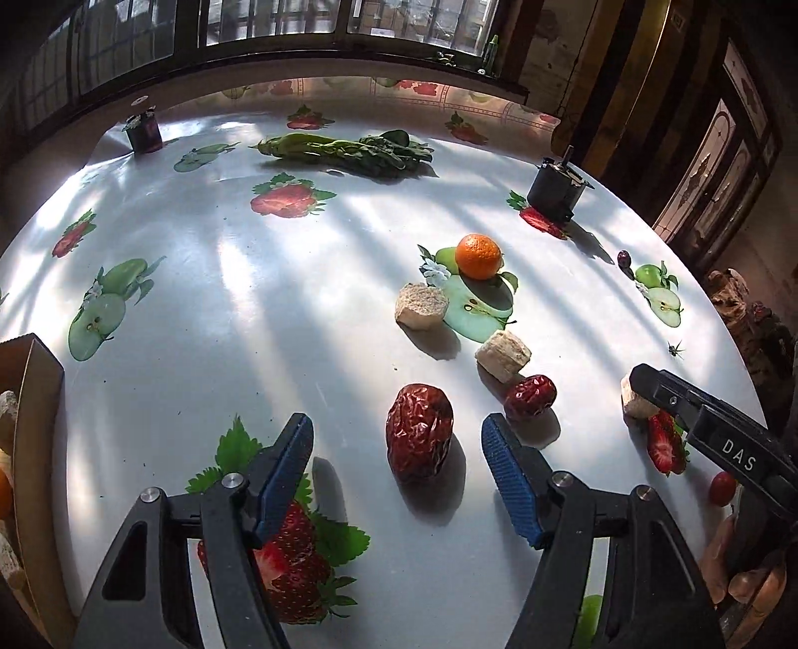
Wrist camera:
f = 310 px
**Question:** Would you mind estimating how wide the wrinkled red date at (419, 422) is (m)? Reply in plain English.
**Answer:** The width of the wrinkled red date at (419, 422) is 0.027 meters.

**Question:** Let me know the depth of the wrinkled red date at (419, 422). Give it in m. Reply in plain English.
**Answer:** Relative to the camera, the wrinkled red date at (419, 422) sits at a depth of 0.117 meters.

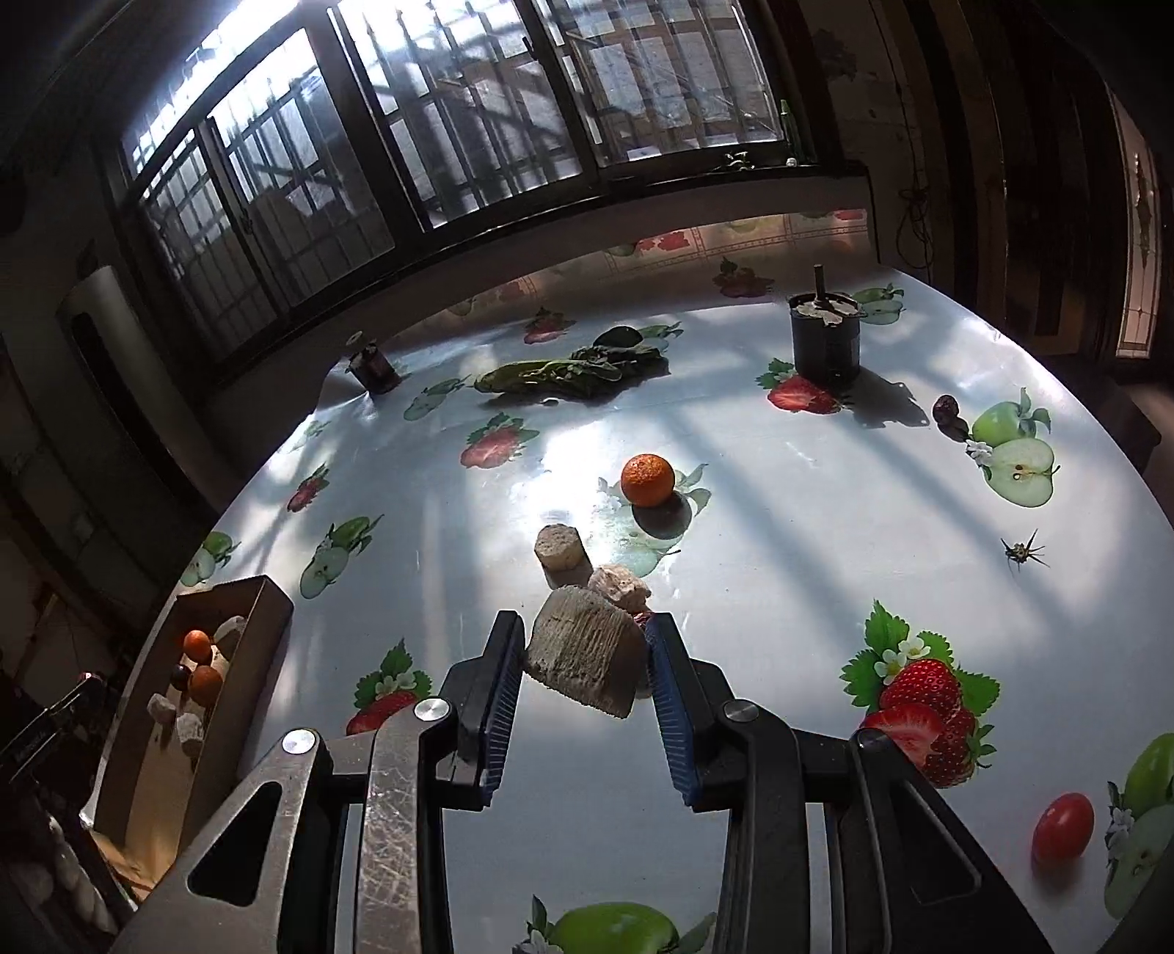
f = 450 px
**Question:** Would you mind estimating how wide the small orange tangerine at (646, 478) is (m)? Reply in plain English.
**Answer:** The width of the small orange tangerine at (646, 478) is 0.032 meters.

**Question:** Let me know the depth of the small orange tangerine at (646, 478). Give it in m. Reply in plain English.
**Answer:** Relative to the camera, the small orange tangerine at (646, 478) sits at a depth of 0.260 meters.

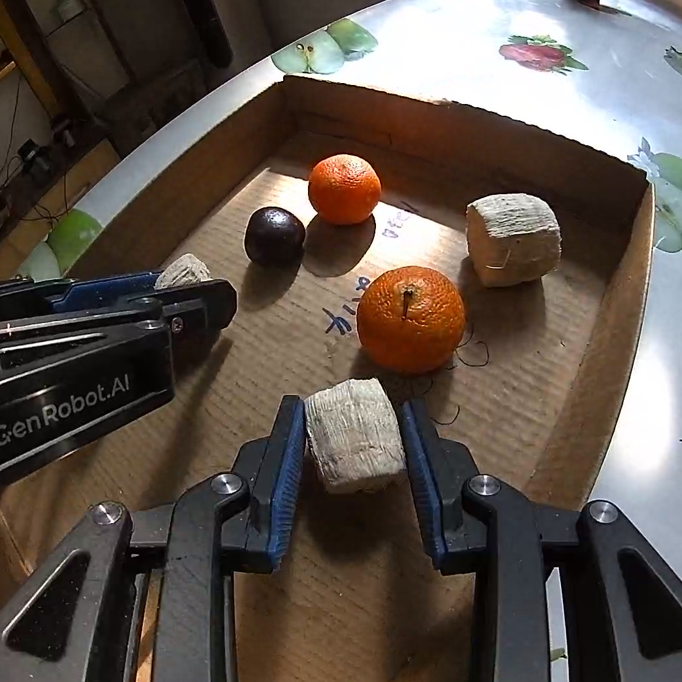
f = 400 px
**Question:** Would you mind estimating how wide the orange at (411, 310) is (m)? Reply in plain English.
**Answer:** The width of the orange at (411, 310) is 0.034 meters.

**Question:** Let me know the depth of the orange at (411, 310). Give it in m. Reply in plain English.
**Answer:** Relative to the camera, the orange at (411, 310) sits at a depth of 0.117 meters.

